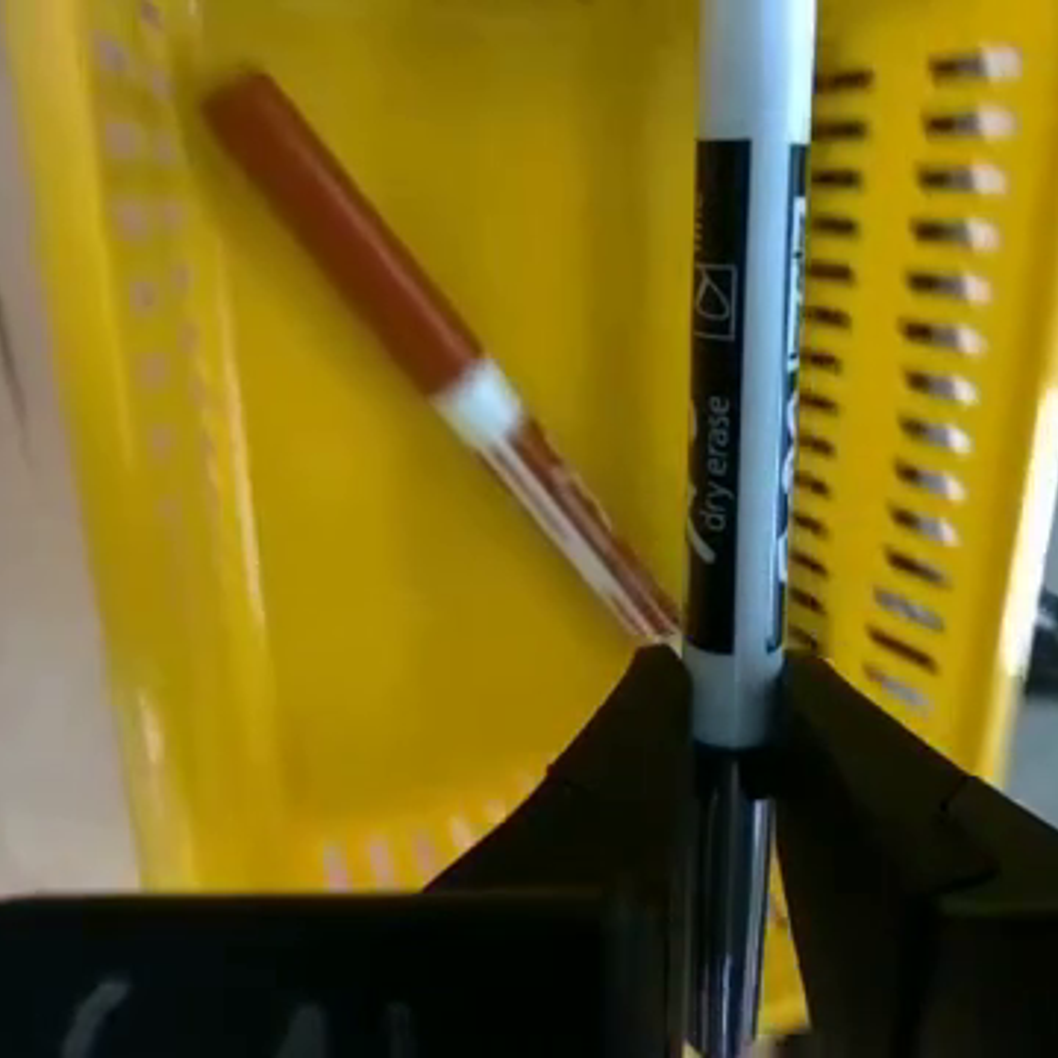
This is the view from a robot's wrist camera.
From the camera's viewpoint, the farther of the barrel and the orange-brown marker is the orange-brown marker.
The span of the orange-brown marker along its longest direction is 4.0 in.
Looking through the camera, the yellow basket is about 5.8 in away.
